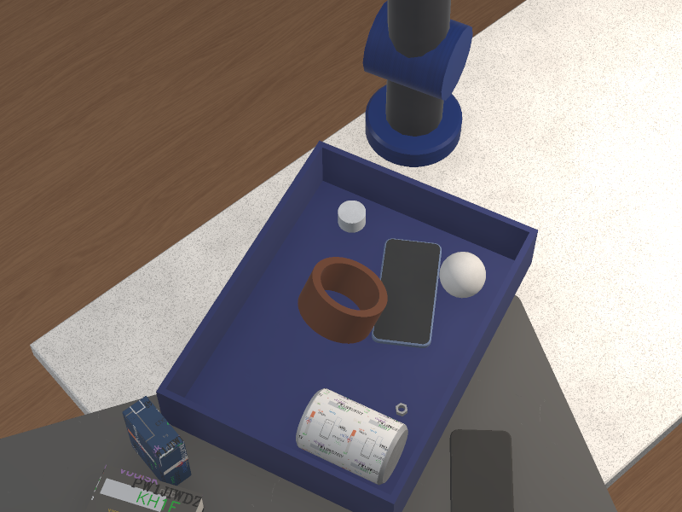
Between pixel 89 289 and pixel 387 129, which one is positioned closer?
pixel 387 129

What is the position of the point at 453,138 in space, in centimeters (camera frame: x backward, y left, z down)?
(-187.3, -14.8, -15.3)

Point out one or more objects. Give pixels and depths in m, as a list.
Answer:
- box (157, 442): 1.573 m

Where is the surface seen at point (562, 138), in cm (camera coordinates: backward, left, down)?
(-191.2, -29.5, -15.6)

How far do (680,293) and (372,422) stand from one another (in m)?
0.45

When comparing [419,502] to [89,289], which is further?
[89,289]

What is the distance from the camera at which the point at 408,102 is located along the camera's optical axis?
5.954ft

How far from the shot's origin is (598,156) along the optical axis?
1.90 meters

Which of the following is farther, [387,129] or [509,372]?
[387,129]

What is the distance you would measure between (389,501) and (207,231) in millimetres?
465

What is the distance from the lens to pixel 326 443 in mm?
1604

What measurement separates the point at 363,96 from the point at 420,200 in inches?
54.91

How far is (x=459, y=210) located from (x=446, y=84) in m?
0.16

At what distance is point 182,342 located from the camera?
68.70 inches

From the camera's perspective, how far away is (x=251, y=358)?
1.73 metres

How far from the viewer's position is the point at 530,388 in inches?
67.30

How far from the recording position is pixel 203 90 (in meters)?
3.17

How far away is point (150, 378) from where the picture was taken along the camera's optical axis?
1718 millimetres
